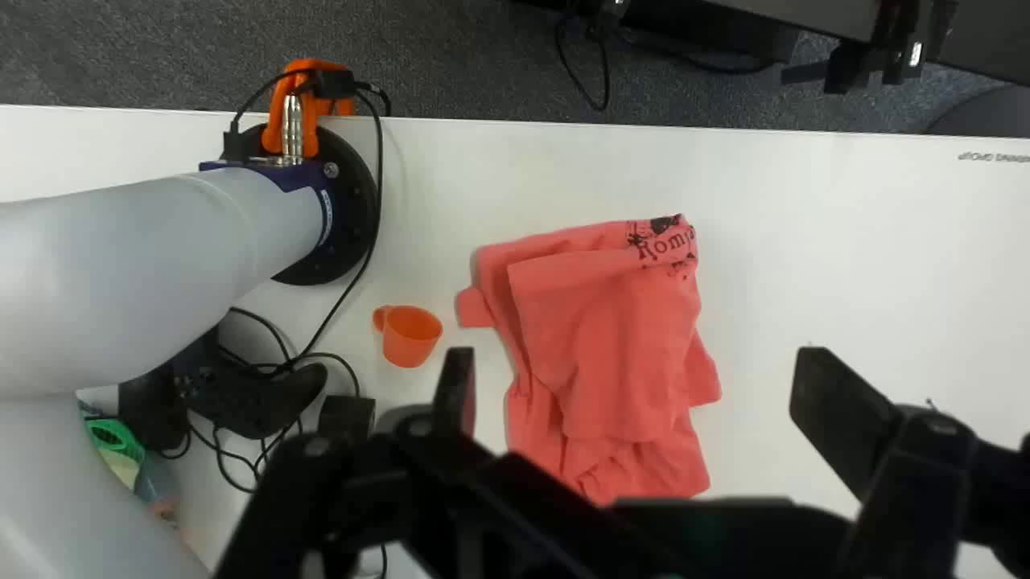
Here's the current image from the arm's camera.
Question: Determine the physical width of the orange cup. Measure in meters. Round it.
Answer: 0.06

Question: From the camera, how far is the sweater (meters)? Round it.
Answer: 0.56

